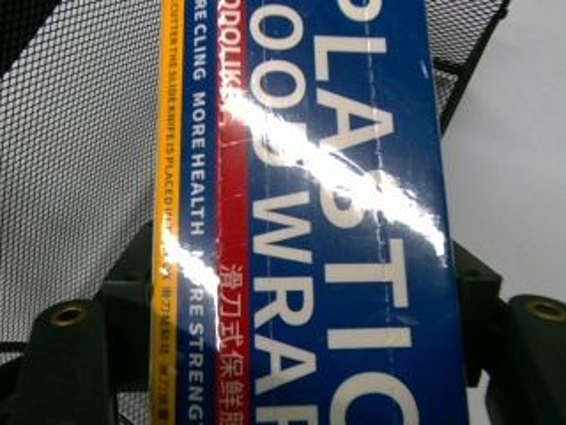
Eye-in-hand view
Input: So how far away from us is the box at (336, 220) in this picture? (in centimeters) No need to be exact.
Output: 7 centimetres.
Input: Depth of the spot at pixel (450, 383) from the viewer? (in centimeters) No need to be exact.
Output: 7 centimetres.
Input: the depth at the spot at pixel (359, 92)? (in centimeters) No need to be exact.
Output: 8 centimetres.
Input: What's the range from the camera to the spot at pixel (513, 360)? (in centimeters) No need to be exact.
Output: 7 centimetres.
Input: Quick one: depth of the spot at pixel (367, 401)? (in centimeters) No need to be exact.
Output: 7 centimetres.
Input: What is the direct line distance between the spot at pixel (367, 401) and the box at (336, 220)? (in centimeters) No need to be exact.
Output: 3 centimetres.
